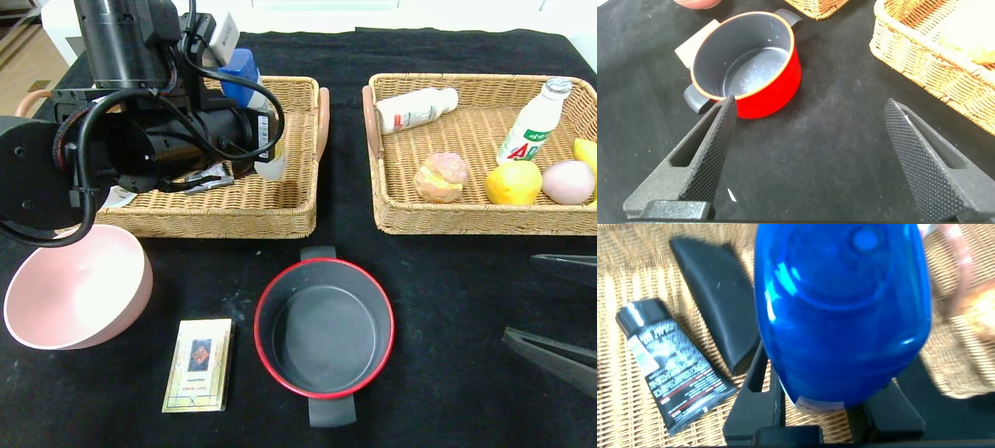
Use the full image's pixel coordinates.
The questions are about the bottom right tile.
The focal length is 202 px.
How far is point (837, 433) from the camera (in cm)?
21.5
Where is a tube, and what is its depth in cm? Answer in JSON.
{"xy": [671, 363], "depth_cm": 19.7}
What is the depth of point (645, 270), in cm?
26.5
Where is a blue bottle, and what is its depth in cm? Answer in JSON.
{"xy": [843, 317], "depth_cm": 5.1}
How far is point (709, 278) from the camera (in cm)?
22.4
